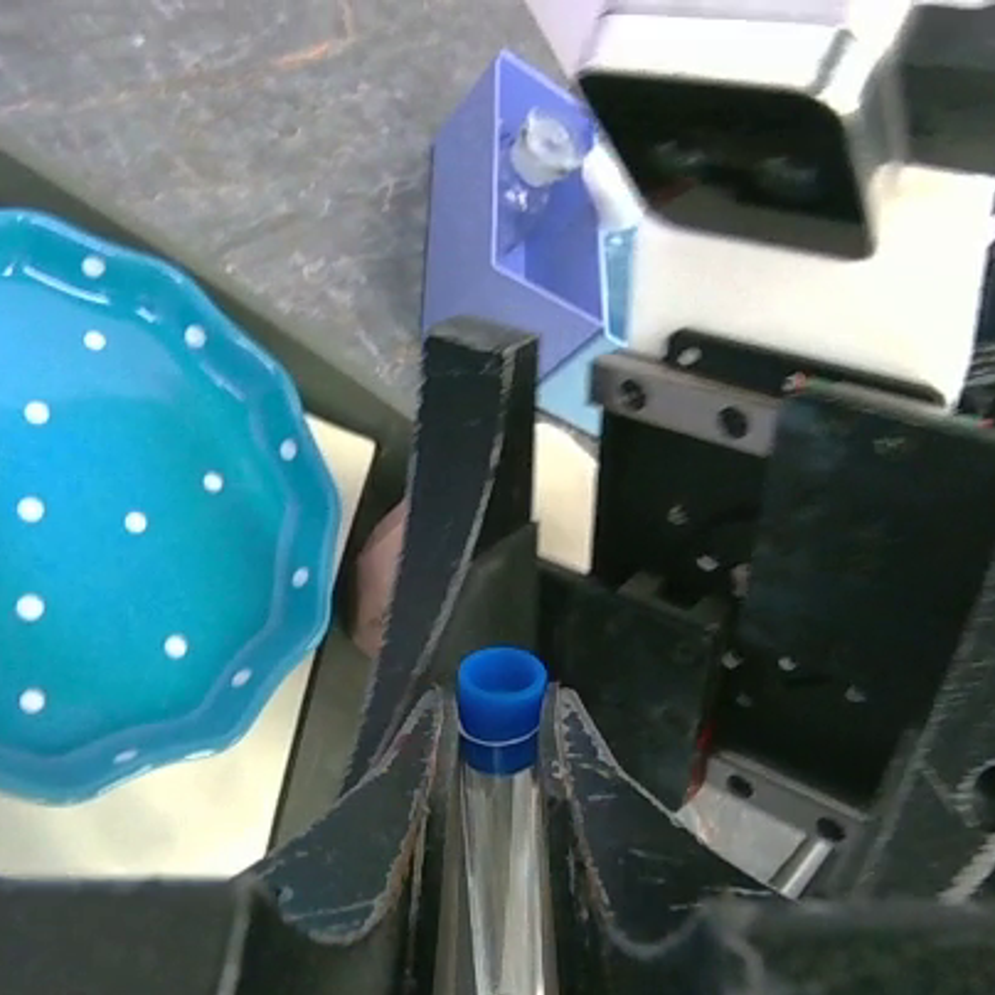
Consider the blue dotted plate @ (x=25, y=506). Is the blue cap @ (x=503, y=683) to its right or its left in the image?

right

In the image, does the blue cap @ (x=503, y=683) appear up or down from the blue dotted plate @ (x=25, y=506)?

down

The blue cap @ (x=503, y=683) is staying where it is; to get the blue dotted plate @ (x=25, y=506) there, must it go farther from the camera or closer to it?

closer

